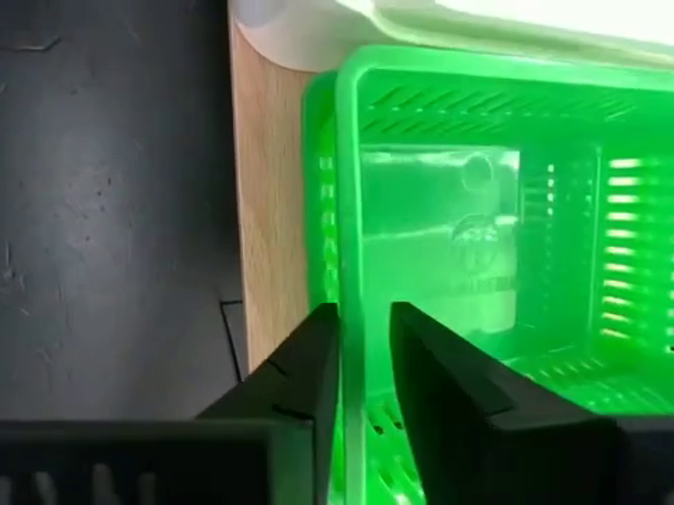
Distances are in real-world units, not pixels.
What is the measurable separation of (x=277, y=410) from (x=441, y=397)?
30mm

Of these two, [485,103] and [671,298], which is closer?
[485,103]

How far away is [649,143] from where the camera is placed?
0.600 ft

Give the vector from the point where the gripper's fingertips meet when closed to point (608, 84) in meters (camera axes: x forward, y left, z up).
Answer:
(0.011, -0.062, 0.062)

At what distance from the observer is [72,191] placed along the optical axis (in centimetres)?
27.7

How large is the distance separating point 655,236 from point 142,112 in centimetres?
28.1

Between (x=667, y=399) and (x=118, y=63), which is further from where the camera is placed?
(x=118, y=63)

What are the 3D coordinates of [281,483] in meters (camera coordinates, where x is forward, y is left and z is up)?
(0.037, 0.005, -0.019)

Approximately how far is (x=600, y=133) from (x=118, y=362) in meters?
0.297

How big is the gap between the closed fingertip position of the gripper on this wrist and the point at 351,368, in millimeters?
13

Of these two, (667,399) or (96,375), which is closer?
(667,399)

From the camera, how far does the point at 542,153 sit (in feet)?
0.662

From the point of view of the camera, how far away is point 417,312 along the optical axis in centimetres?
10.0

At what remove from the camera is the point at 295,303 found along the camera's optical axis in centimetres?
17.5

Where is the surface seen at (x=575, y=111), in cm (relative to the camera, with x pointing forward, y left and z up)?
(14.4, -7.5, 4.4)

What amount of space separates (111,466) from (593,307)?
0.223 m

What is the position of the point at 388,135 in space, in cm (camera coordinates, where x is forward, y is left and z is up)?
(16.2, -1.8, 4.1)

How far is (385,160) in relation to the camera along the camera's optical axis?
6.99 inches

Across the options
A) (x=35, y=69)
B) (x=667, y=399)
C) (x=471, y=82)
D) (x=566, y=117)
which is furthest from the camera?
(x=35, y=69)

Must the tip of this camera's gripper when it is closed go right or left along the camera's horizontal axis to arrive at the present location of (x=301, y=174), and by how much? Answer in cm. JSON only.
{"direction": "left", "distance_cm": 2.2}

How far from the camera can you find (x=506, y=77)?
0.111 m

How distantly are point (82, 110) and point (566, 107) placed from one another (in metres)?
0.264

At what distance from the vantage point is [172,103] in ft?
0.947

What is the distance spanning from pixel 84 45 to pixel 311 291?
22.5 cm

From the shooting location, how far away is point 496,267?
205 mm

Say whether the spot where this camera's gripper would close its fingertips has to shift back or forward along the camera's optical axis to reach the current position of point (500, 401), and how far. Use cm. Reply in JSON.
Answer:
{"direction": "back", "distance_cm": 4.5}

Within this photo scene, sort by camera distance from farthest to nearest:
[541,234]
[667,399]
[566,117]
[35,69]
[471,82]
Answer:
1. [35,69]
2. [541,234]
3. [667,399]
4. [566,117]
5. [471,82]
